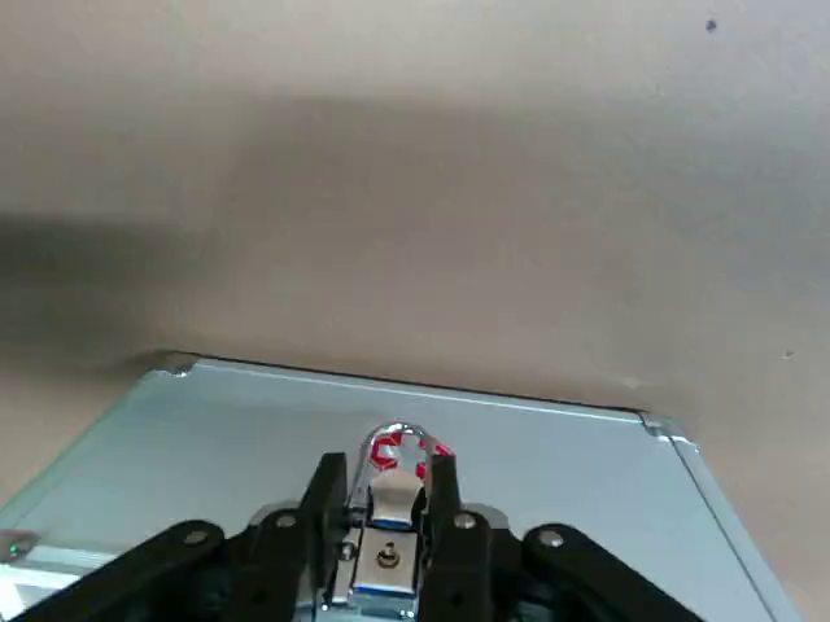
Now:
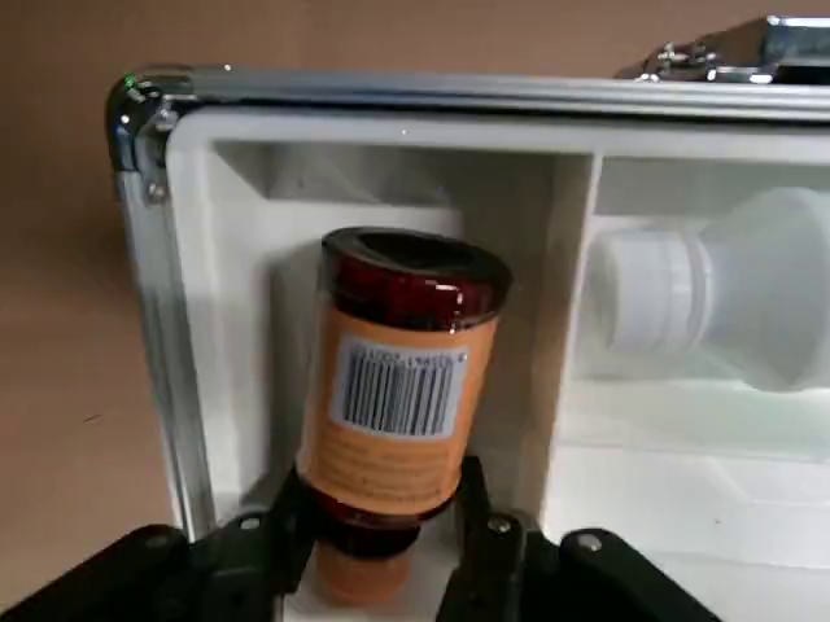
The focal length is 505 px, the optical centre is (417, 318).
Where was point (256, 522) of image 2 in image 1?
on the gripper
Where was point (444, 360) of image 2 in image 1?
out of view
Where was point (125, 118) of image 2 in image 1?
moved
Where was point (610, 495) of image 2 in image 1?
out of view
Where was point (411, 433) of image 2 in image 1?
out of view
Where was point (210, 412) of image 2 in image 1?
out of view
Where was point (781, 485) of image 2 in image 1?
out of view
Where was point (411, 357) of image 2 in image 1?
out of view
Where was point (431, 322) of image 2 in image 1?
out of view
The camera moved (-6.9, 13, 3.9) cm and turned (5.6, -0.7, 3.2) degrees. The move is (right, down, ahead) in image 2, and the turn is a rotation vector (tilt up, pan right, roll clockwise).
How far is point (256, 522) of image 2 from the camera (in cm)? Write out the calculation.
Match in image 1: it moves with the camera, so can't triangulate
Depth ≈ 10.8 cm
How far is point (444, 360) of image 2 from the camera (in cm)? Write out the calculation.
Match in image 1: out of view, so can't triangulate
Depth ≈ 10.5 cm
